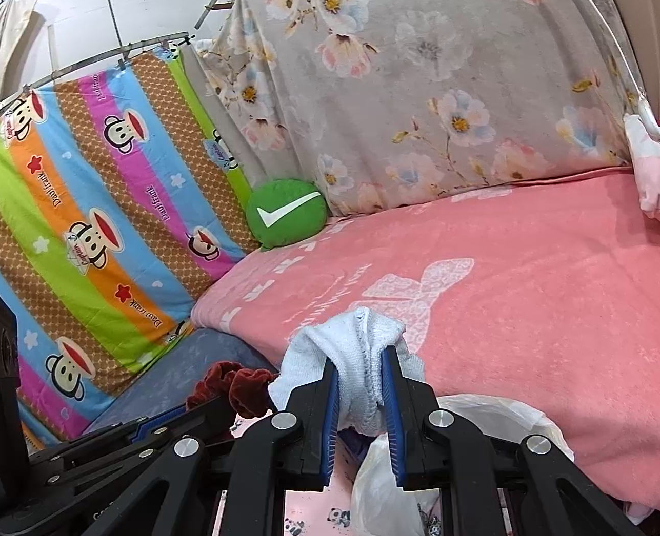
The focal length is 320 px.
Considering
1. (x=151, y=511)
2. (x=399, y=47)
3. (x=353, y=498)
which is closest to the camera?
(x=151, y=511)

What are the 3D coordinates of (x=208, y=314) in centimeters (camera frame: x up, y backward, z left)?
(-16.1, -107.9, 43.9)

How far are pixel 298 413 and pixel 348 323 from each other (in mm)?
53

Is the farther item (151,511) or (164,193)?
(164,193)

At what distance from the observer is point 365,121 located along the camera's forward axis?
37.52 inches

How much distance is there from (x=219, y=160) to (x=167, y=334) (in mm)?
743

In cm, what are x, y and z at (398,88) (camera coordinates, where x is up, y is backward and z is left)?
(53.0, -81.1, -18.8)

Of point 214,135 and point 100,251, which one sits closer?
point 100,251

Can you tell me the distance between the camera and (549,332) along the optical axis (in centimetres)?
34.4

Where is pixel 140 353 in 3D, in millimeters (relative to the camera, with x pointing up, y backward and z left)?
(-303, -1005, 717)

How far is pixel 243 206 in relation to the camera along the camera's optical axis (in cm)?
136.6

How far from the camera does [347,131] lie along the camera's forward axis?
1.024 meters

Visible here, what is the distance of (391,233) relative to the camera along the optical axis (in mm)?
906

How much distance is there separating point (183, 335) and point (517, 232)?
3.901 ft

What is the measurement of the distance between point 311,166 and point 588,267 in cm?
107.8

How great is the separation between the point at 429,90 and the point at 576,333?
0.736m

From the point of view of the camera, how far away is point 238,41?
95.6 centimetres

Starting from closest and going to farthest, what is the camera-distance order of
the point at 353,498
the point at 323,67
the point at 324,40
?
1. the point at 353,498
2. the point at 324,40
3. the point at 323,67

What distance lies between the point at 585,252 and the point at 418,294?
32.6cm

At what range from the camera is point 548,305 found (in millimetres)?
384

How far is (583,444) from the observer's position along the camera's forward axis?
23.2 centimetres

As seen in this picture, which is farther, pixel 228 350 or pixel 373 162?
pixel 373 162

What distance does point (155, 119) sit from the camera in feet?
3.453
